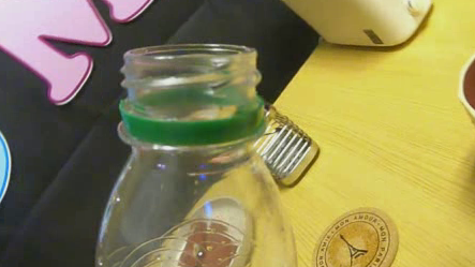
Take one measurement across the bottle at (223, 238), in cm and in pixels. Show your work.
Actual size ≈ 4.9 cm
Endpoints: (99, 238), (293, 238)
Size in the image = 293 − 99 = 194 px
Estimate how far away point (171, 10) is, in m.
0.639
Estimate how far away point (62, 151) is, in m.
0.629
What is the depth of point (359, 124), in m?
0.421
